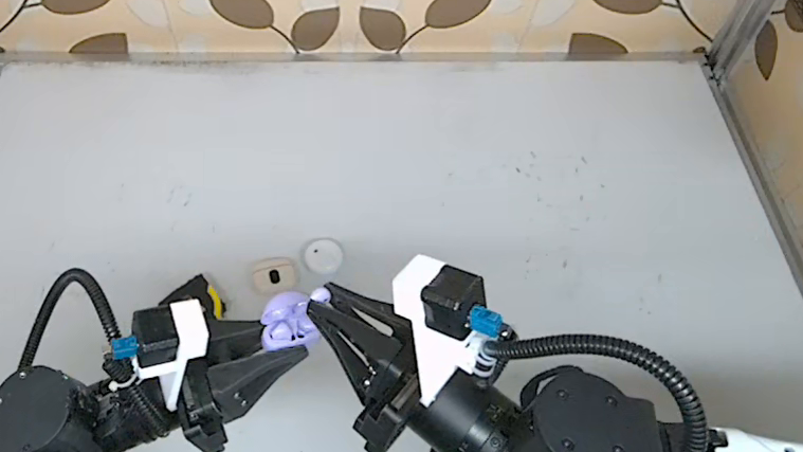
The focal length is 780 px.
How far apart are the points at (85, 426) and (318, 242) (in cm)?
49.0
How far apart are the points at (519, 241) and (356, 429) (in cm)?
54.2
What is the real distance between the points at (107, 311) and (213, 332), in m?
0.087
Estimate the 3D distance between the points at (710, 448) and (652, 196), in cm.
64.0
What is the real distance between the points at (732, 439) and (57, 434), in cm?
42.6
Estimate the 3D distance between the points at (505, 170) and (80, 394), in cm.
71.6
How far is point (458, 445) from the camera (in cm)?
48.6
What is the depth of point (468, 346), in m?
0.455
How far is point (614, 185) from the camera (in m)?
1.072
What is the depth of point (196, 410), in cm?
56.1
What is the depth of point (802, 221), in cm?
108.0
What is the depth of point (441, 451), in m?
0.488
